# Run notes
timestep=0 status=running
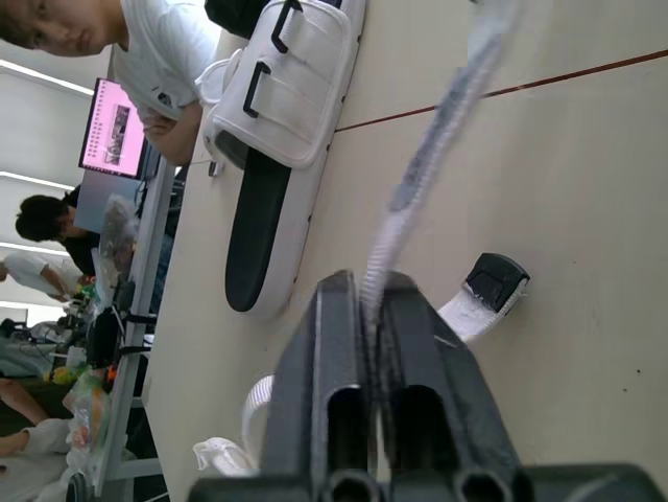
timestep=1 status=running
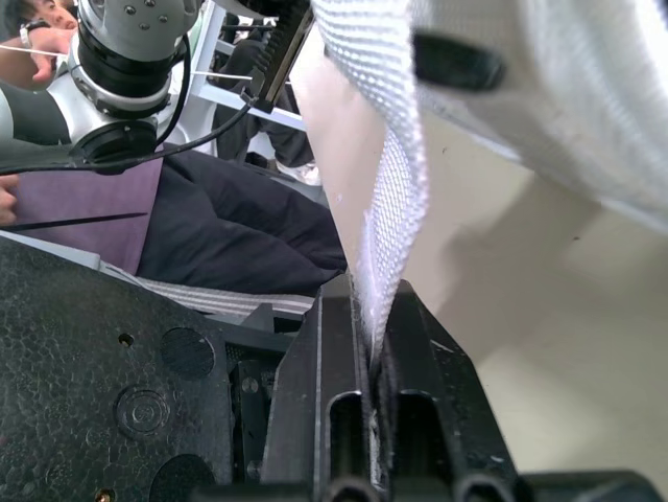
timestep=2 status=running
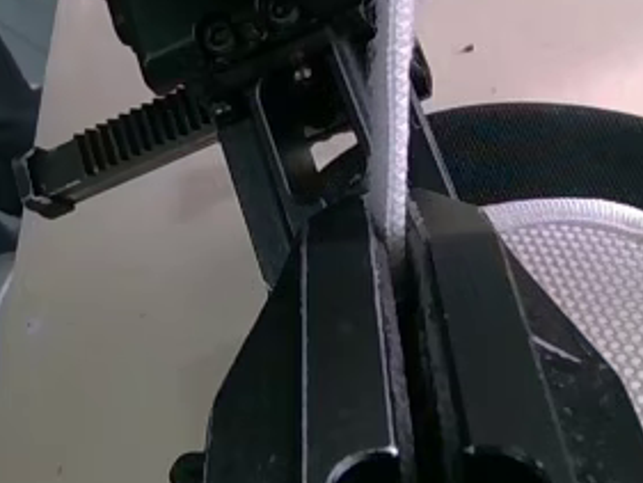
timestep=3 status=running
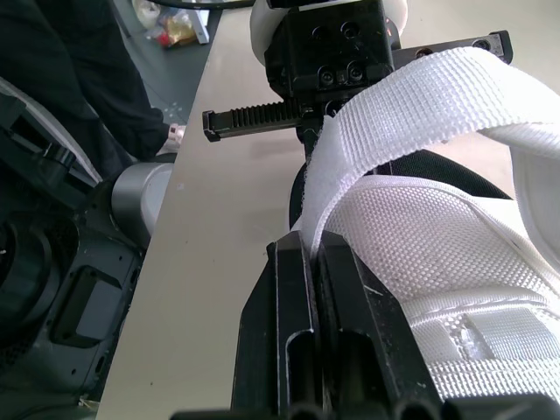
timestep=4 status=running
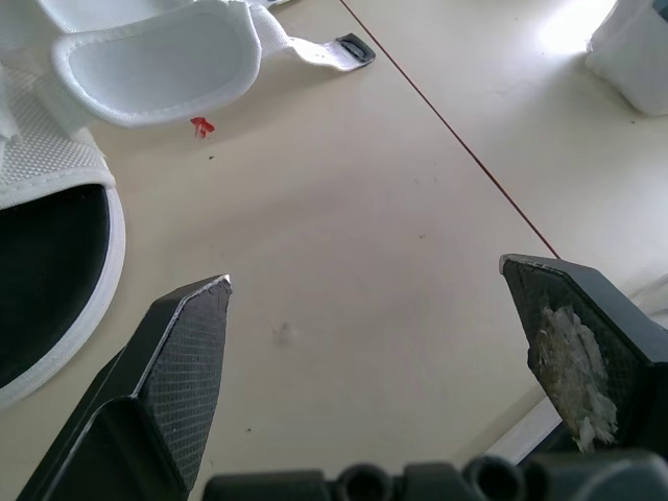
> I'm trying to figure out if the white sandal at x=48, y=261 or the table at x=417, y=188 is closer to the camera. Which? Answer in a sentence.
The white sandal is the nearer one.
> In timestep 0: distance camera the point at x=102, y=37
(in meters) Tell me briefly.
Depth: 0.875 metres.
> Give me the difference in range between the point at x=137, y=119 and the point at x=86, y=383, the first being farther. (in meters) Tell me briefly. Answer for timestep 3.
About 0.649 metres.
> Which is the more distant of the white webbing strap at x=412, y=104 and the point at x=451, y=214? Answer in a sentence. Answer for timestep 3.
The point at x=451, y=214 is farther.
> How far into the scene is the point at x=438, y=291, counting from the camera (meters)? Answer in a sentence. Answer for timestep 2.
The camera is 0.074 metres from the point at x=438, y=291.
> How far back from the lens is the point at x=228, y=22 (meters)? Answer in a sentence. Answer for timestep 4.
I'd say 0.154 metres.
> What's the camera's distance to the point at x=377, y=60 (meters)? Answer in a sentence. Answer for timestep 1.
That's 0.059 metres.
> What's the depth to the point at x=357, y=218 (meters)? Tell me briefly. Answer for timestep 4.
Looks like 0.210 metres.
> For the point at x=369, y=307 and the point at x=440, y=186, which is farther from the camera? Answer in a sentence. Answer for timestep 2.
That would be the point at x=440, y=186.
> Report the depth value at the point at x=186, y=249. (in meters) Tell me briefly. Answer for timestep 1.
Close to 0.716 metres.
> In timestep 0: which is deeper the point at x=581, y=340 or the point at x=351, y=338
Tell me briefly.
the point at x=581, y=340
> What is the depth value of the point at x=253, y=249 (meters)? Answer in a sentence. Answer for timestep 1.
It's 0.806 metres away.
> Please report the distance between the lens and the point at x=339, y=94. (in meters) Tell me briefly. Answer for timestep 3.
Close to 0.119 metres.
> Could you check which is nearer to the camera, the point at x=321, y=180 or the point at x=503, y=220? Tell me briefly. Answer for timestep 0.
The point at x=503, y=220, by the look of it.
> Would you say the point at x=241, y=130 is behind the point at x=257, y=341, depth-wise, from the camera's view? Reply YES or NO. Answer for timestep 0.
NO
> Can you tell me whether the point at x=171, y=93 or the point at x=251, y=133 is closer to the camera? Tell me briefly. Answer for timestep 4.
The point at x=171, y=93.
